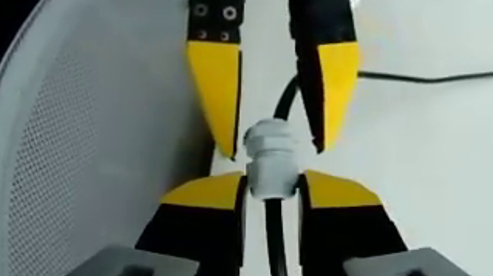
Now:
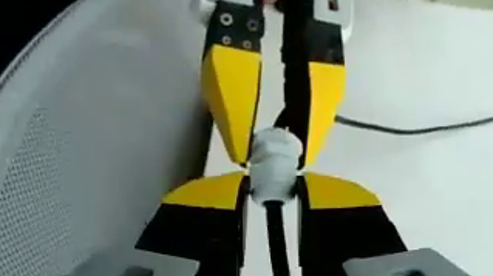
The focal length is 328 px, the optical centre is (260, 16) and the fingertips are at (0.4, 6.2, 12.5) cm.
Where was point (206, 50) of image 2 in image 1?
[187, 37]
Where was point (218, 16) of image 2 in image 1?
[192, 5]
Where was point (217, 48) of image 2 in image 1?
[191, 43]
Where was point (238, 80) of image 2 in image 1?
[217, 77]
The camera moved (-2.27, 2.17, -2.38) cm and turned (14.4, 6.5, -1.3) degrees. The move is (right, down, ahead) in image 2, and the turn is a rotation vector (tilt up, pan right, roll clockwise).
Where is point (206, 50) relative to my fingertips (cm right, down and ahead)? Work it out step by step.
Same point in image 1: (187, 37)
Lens distortion: small
Without the rotation = (187, 37) rotated by (-14.4, -6.5, 1.3) degrees = (140, 123)
Disparity in y = 123 − 50 = 73 px
Pixels from centre = 123 − 16 = 107 px
Depth = (focal length × move down − pixels from centre × move ahead) ÷ disparity = (328 × 2.17 − 107 × (-2.38)) ÷ 73 = (711.76 − (-254.66)) ÷ 73 = 966.42 ÷ 73 = 13.2 cm
Right of the camera = (x − centre x) × depth ÷ focal length = (206 − 260) × 13.2 ÷ 328 = -2.2 cm
Down from the camera = (y − centre y) × depth ÷ focal length = (50 − 16) × 13.2 ÷ 328 = 1.4 cm
Offset = (right, down, depth) − fingertips = (-2.2, 1.4, 13.2) − (0.4, 6.2, 12.5) = (-2.6, -4.8, 0.7) cm
If I closed now, would that point be between the fingertips? no
